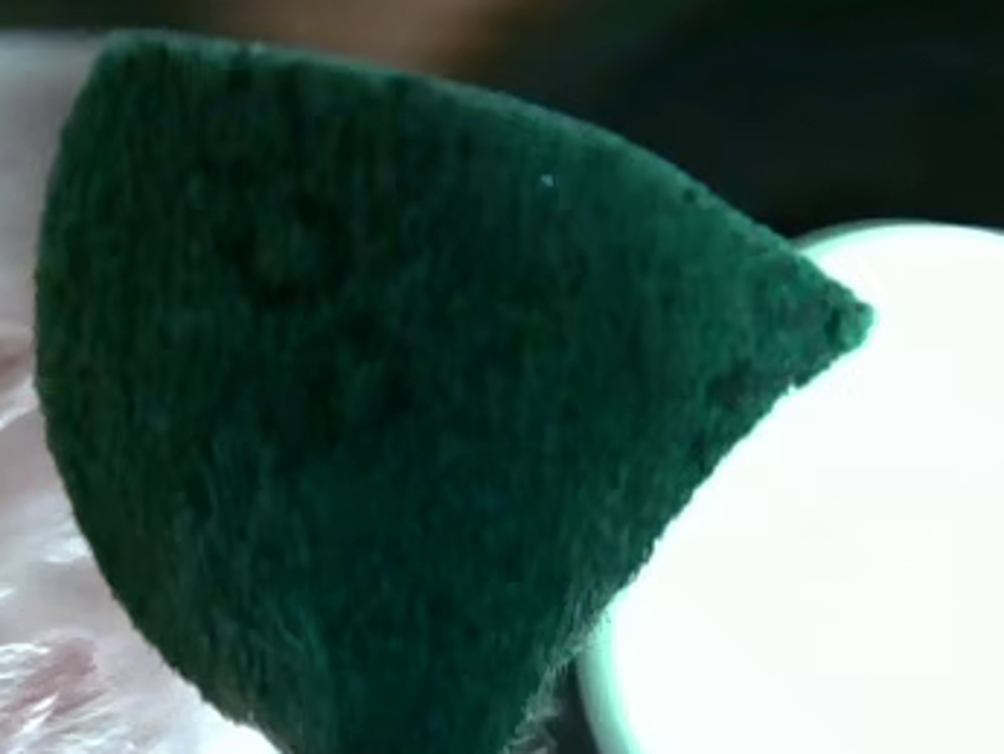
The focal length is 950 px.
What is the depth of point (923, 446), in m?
0.265
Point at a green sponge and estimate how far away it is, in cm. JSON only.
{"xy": [371, 426], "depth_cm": 7.4}
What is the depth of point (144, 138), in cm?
7.9
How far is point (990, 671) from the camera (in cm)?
27.8
